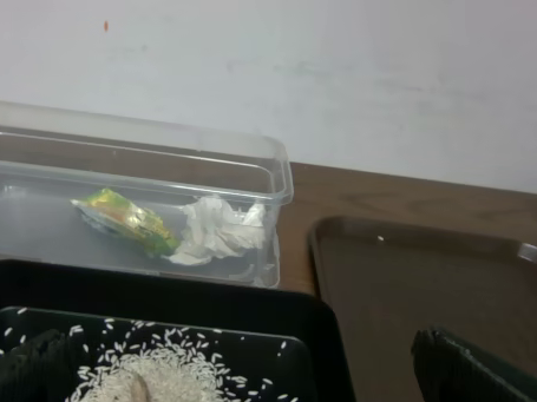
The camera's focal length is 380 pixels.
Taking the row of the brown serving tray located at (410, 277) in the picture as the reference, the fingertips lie below it.
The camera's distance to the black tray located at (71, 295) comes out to 30.0cm.
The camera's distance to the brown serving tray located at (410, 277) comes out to 39.8cm.
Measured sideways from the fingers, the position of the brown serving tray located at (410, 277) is 17.6cm to the right.
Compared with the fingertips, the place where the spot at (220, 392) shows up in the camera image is lower.
